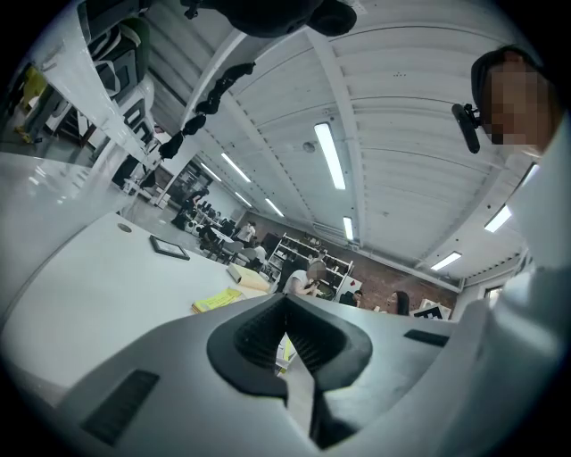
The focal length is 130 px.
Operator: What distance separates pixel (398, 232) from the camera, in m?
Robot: 2.802 metres.
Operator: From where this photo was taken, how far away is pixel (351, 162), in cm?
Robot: 178.5 centimetres.
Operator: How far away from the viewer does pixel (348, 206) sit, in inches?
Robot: 125.8 inches.
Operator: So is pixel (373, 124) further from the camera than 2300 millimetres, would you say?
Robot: No.
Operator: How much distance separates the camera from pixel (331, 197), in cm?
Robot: 328.8 centimetres.
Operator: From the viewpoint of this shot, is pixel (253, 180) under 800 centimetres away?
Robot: Yes.
